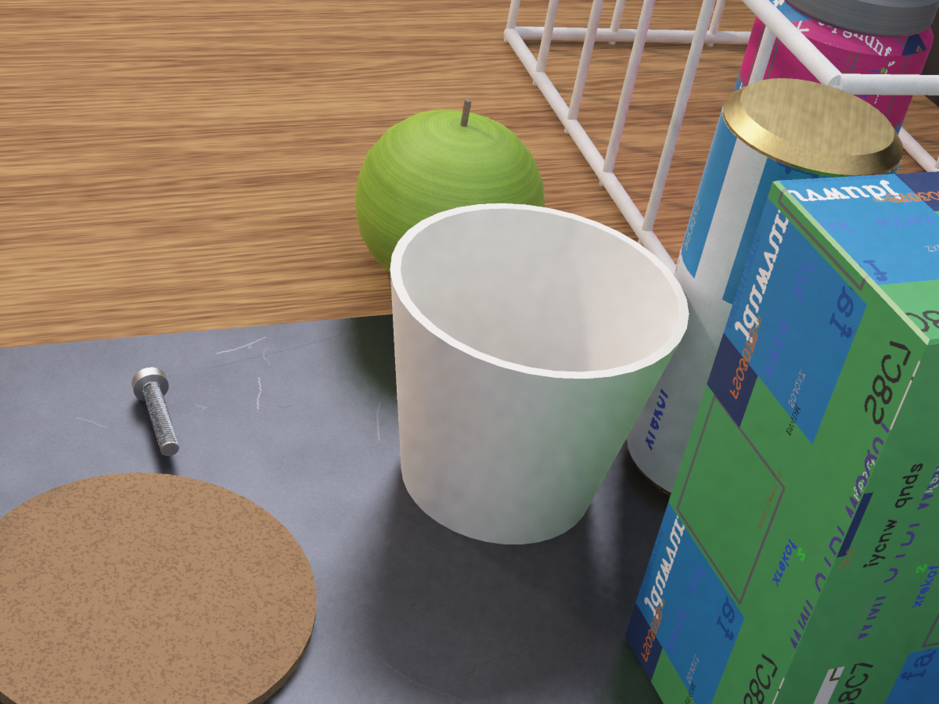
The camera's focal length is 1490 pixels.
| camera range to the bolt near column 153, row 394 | 0.478 meters. |
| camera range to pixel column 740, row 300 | 0.363 meters. |
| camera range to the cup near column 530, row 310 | 0.489 meters. |
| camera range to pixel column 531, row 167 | 0.542 meters. |
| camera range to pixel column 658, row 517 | 0.482 meters. |
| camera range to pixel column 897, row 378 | 0.310 meters. |
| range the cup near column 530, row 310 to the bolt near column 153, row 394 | 0.125 meters. |
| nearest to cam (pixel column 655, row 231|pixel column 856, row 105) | Pixel column 856, row 105. |
